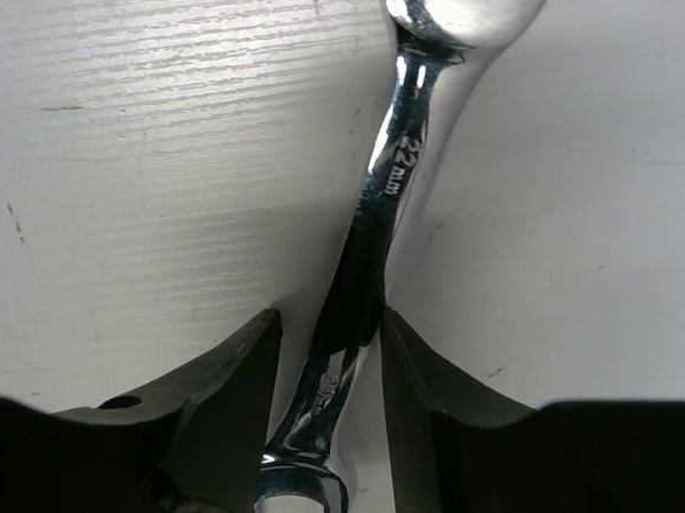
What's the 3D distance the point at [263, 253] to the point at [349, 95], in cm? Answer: Around 5.3 centimeters, point to point.
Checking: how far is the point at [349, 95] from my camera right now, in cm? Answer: 12.7 centimeters, roughly.
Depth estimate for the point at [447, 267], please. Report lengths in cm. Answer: It's roughly 14.5 centimeters from the lens.
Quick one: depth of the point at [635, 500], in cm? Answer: 2.9 centimeters or so.
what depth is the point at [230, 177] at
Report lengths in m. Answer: It's roughly 0.134 meters from the lens.
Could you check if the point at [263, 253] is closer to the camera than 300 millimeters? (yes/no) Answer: yes
